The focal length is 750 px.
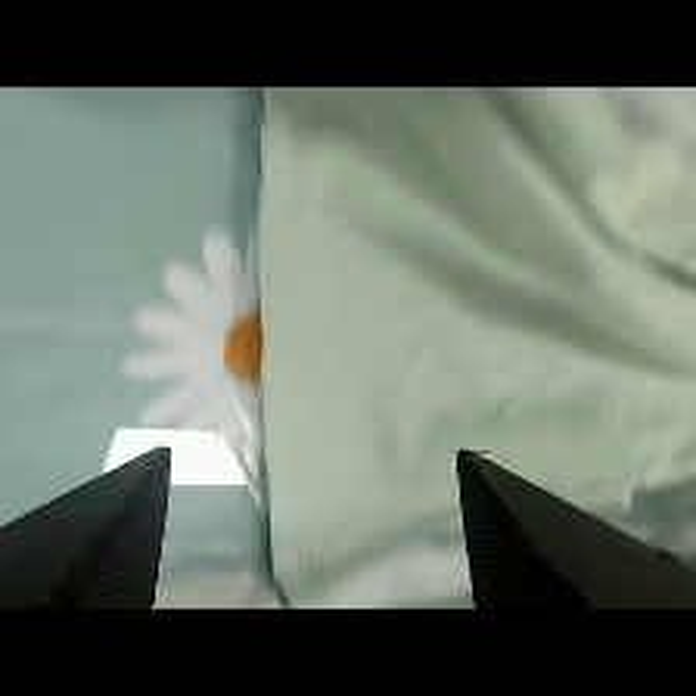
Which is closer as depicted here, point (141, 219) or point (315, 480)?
point (141, 219)

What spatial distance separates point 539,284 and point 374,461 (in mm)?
129

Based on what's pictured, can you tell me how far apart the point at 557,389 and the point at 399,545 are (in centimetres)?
13.5

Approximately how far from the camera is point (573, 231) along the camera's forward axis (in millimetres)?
395

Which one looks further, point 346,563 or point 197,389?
point 346,563

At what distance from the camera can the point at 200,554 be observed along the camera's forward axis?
34.9cm

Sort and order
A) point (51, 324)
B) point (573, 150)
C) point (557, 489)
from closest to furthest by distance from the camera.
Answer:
point (51, 324), point (573, 150), point (557, 489)

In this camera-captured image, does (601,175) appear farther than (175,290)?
Yes

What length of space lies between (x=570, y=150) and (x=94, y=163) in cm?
23.3

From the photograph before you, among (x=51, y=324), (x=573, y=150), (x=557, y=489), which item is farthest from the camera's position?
(x=557, y=489)

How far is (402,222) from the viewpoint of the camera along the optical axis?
328 millimetres

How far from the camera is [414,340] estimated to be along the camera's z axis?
36.6 centimetres

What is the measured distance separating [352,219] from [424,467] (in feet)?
0.54

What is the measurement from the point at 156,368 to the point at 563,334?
24.9 cm

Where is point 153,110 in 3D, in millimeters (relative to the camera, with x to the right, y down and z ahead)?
(-57, -84, 250)

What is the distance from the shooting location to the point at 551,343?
430 millimetres

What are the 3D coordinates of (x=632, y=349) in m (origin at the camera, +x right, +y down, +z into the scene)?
(0.199, -0.007, 0.482)

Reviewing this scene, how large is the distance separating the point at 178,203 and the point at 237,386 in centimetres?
8.5

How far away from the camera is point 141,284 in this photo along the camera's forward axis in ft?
0.90

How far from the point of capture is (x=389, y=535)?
42.7 centimetres

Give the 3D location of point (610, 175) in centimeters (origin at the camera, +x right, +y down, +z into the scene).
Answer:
(15.0, -9.7, 39.1)

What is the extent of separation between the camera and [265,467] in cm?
34.9

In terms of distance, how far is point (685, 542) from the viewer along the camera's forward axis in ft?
2.27
